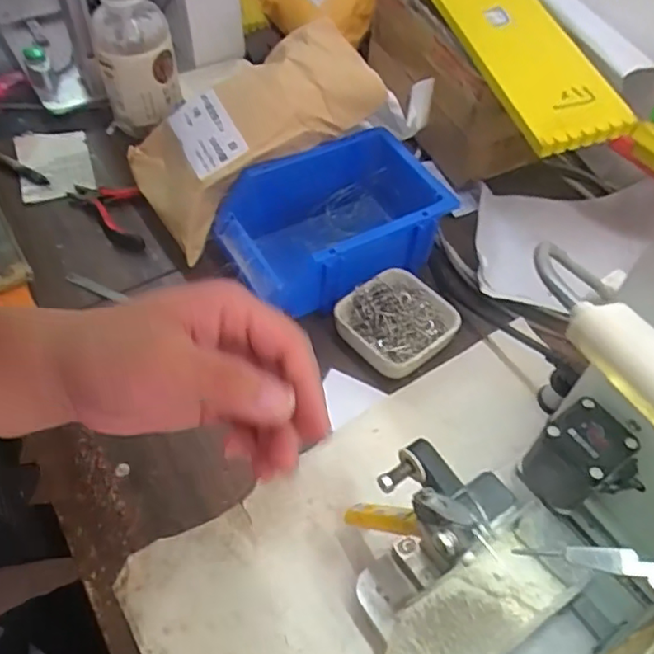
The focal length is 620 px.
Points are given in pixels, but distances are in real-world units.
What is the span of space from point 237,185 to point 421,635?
37.6 cm

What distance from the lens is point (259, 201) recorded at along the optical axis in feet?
1.816

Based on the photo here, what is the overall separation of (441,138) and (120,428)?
0.460m

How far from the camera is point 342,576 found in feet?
1.333

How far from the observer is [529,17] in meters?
0.550

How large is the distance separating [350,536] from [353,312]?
0.596 feet

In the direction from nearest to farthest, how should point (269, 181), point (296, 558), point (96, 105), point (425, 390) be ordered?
point (296, 558) → point (425, 390) → point (269, 181) → point (96, 105)

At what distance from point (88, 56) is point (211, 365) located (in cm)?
50.3

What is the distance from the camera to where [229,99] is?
0.534m

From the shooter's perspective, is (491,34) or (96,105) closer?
(491,34)

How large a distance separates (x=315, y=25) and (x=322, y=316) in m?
0.248

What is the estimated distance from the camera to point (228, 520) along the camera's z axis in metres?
0.424

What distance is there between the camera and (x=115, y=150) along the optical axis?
2.157ft

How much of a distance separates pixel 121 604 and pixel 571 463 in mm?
290

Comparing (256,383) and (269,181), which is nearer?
(256,383)

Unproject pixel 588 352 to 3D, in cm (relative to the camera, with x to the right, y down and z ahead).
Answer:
(8.7, 0.9, 20.6)

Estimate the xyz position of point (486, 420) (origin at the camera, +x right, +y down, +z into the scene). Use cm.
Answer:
(12.7, 7.4, 49.0)

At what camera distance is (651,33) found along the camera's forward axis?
0.964 m

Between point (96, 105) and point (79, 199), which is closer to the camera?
point (79, 199)

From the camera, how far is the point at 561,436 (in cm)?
35.4

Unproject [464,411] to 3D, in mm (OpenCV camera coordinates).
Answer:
(109, 67, 490)

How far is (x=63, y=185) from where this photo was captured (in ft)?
2.019

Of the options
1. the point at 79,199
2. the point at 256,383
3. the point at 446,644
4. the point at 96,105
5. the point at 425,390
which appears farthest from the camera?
the point at 96,105
